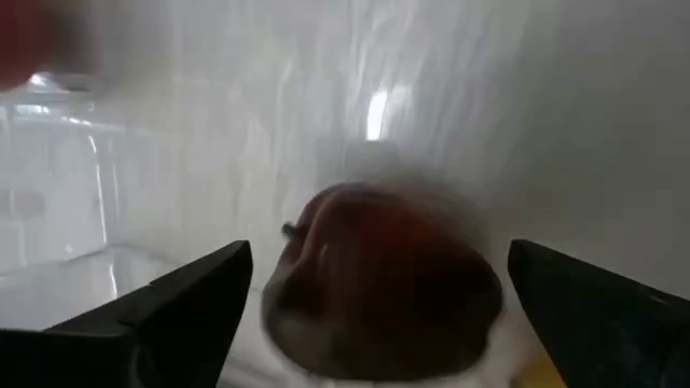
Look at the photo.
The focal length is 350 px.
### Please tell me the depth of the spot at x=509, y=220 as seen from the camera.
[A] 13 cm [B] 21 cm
A

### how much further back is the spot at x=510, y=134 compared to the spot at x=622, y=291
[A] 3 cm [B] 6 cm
B

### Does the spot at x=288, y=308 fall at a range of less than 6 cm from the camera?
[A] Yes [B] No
B

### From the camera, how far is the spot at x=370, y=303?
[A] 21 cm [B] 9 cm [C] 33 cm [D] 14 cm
B

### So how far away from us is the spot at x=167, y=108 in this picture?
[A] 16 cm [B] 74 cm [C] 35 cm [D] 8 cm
A

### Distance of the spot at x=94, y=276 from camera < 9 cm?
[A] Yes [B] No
B

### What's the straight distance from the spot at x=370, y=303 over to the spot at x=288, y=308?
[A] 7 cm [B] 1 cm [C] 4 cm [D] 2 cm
D

